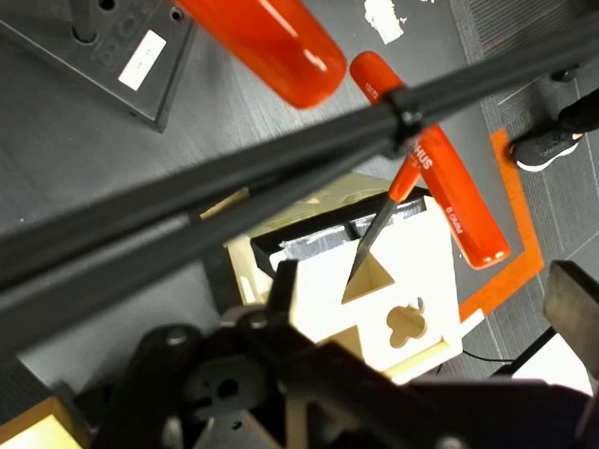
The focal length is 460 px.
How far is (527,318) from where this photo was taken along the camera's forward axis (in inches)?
70.74

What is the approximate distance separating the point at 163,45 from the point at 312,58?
27.2cm

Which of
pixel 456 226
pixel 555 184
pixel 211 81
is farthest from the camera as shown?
pixel 555 184

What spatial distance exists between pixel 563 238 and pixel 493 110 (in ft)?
2.194

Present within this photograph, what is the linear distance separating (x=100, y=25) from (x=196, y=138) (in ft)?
0.359

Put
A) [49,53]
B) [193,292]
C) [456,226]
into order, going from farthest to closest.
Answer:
[193,292], [49,53], [456,226]

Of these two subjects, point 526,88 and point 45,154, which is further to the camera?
point 526,88

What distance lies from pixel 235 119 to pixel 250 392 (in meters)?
0.323

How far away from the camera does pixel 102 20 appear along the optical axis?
320 millimetres

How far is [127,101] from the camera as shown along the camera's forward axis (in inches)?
12.77

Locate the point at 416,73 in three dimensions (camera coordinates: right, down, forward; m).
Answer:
(0.121, -0.156, 0.465)

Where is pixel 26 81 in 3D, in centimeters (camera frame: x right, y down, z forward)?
(-19.5, -10.3, 34.6)

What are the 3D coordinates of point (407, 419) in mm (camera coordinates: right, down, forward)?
(18, 32, 73)

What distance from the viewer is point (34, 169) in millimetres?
360

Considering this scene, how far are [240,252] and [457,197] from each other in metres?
0.218

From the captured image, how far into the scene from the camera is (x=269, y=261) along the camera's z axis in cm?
30.0

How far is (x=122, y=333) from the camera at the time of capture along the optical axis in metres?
0.412

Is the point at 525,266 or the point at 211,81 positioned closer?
the point at 211,81

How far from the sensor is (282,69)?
0.102 metres

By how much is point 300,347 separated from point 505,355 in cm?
196.1

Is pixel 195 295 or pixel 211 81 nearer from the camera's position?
pixel 211 81

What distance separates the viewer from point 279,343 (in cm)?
10.5

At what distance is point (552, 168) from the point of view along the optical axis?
1639mm
